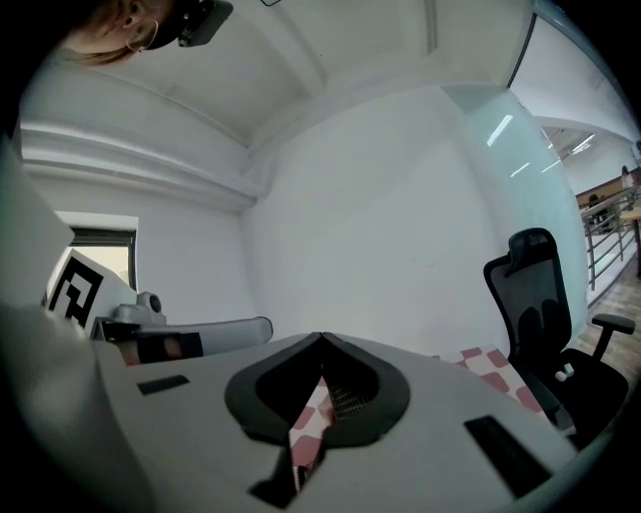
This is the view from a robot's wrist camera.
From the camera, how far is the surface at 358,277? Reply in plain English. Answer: Seen from the camera, the surface at 358,277 lies at a depth of 108.8 cm.
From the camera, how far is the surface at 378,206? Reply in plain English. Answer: Seen from the camera, the surface at 378,206 lies at a depth of 102.2 cm.
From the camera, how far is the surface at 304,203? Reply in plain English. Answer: Seen from the camera, the surface at 304,203 lies at a depth of 126.6 cm.
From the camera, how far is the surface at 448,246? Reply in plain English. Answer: Seen from the camera, the surface at 448,246 lies at a depth of 83.1 cm.
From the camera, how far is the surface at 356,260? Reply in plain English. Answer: Seen from the camera, the surface at 356,260 lies at a depth of 109.5 cm.
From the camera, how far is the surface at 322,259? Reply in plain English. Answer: Seen from the camera, the surface at 322,259 lies at a depth of 120.5 cm.
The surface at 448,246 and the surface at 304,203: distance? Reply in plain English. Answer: The vector from the surface at 448,246 to the surface at 304,203 has a length of 114.3 cm.
